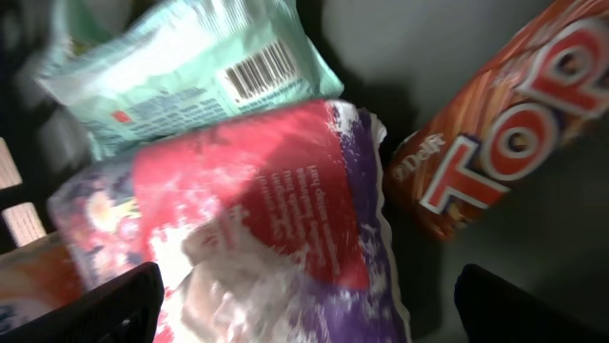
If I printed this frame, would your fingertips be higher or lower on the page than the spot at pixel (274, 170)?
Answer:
Lower
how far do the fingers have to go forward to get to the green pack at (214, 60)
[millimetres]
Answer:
46 millimeters
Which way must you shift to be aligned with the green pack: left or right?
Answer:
Left
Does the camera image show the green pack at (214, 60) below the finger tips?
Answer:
No
